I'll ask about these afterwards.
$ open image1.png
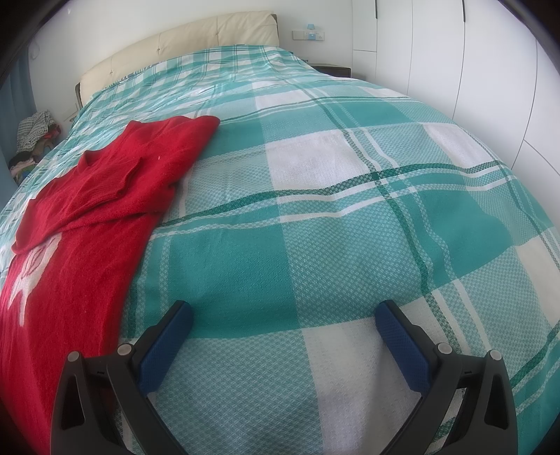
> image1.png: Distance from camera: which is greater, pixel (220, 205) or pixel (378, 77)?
pixel (378, 77)
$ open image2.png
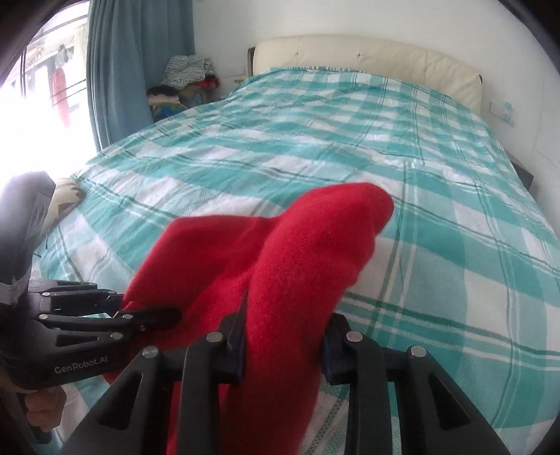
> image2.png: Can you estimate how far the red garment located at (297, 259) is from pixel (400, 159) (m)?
0.472 m
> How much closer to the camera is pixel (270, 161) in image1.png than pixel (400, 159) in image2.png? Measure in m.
0.251 m
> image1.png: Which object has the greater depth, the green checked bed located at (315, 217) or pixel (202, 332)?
the green checked bed located at (315, 217)
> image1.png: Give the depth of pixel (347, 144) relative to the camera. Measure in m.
0.176 m
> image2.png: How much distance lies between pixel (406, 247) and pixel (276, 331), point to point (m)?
0.196 m
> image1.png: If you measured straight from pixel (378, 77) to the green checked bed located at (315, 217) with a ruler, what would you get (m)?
1.644 m
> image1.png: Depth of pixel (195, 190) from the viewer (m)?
0.166 m
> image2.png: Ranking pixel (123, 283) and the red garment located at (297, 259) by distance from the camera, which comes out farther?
pixel (123, 283)
